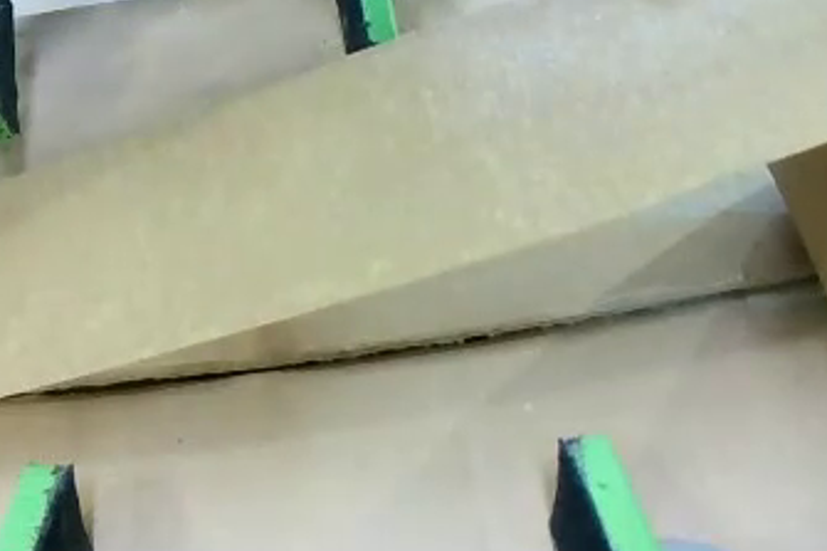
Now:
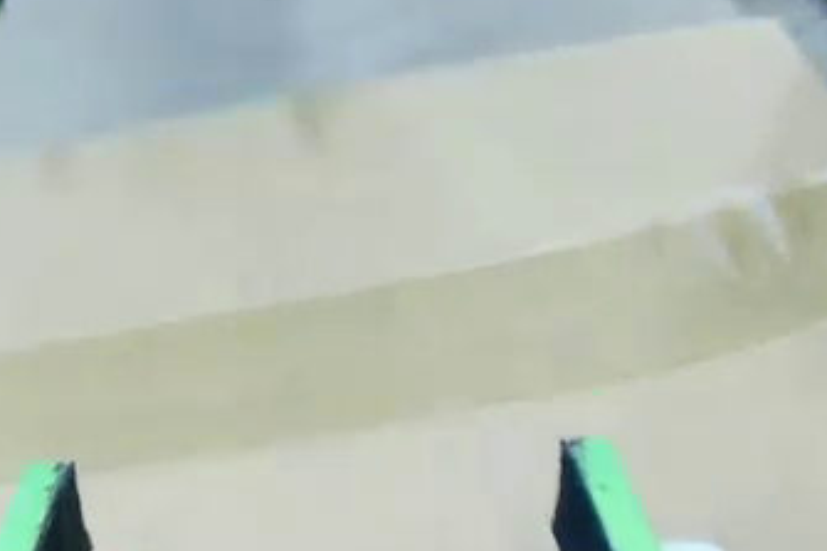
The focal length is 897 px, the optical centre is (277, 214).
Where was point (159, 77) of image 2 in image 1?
out of view
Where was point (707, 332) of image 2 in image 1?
[777, 337]
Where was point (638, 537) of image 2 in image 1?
on the gripper
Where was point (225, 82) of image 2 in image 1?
out of view
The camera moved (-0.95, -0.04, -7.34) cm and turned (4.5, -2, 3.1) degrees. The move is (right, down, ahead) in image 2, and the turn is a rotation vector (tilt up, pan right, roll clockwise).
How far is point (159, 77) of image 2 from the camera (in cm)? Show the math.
In image 1: out of view, so can't triangulate
Depth ≈ 51.7 cm
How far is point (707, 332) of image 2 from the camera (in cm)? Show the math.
In image 1: (777, 337)
Lens distortion: too large to triangulate
Depth ≈ 23.8 cm
